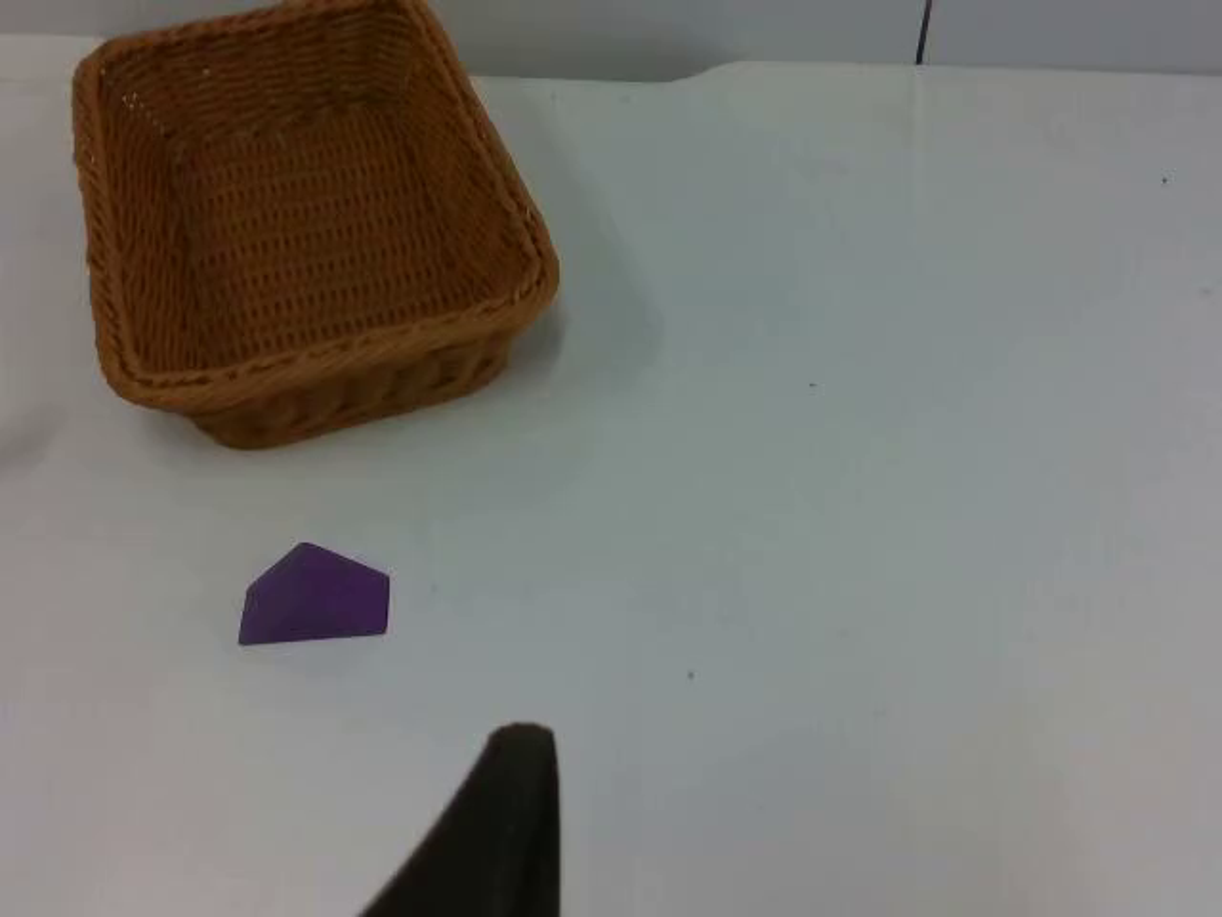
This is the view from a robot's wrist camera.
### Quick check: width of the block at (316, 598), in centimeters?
Around 5.9 cm

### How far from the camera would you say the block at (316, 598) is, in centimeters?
Around 47.5 cm

